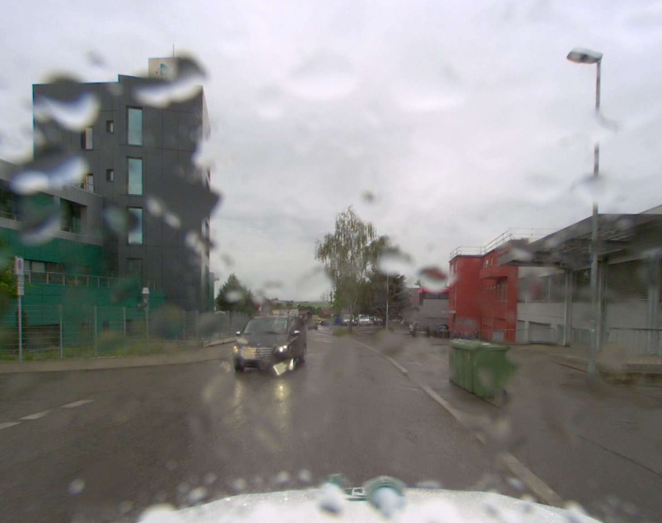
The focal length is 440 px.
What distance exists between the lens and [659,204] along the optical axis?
17.8 m

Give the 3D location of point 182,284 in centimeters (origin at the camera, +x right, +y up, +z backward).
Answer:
(-1246, -202, -3812)

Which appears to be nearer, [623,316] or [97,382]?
[97,382]

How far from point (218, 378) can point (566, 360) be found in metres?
12.4

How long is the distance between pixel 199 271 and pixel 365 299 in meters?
20.1

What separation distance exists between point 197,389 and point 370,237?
41.8 m

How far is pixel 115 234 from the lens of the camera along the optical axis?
128 ft

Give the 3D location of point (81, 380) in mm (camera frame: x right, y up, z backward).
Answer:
(-7047, -3375, -12615)

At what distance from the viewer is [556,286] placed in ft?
96.4

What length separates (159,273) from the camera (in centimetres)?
3756

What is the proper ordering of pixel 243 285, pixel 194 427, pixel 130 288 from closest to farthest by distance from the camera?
1. pixel 194 427
2. pixel 130 288
3. pixel 243 285

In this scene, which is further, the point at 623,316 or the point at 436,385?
the point at 623,316

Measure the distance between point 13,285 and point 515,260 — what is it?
84.2ft

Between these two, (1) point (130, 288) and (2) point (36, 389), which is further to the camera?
(1) point (130, 288)

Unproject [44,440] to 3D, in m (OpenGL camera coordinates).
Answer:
(-3.83, -2.38, -5.90)

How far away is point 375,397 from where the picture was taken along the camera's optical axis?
8794 mm

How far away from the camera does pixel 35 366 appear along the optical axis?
50.6ft

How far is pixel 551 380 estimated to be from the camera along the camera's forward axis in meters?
10.4

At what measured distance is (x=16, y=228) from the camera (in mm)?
30718

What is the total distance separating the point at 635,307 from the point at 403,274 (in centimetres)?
3226

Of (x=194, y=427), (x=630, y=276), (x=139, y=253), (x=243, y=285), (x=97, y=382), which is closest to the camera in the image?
(x=194, y=427)

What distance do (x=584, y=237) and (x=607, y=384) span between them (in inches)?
385

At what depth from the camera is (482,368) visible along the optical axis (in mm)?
8483
